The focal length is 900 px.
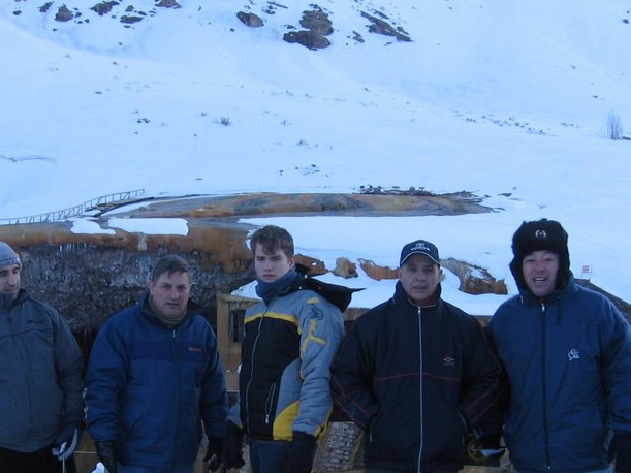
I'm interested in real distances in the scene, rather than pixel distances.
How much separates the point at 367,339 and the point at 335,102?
3871 centimetres

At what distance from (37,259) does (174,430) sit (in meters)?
12.9

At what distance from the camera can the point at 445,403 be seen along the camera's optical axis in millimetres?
3626

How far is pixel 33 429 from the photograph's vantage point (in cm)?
373

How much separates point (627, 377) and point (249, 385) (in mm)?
1516

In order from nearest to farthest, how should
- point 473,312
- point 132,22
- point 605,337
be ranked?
point 605,337
point 473,312
point 132,22

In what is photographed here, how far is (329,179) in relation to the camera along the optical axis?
90.4 feet

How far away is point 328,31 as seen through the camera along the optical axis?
183ft

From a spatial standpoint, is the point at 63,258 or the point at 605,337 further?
the point at 63,258

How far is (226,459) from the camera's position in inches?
152

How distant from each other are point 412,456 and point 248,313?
0.96 meters

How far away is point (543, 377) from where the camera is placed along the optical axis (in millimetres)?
3669

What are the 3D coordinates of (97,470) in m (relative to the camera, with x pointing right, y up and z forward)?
(-1.40, -1.50, 5.64)

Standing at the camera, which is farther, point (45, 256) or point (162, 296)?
point (45, 256)

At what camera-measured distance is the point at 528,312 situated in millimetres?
3785

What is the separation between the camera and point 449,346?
367 cm

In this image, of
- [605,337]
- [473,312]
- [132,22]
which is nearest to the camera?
[605,337]

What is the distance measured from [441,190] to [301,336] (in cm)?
2258

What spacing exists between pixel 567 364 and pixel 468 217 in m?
16.6

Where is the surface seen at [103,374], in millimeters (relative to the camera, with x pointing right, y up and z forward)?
(-904, -588, 3788)

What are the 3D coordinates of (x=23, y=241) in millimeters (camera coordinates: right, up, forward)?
(-5252, -80, 16023)

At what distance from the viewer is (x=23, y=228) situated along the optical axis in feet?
54.3

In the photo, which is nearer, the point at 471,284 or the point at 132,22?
the point at 471,284
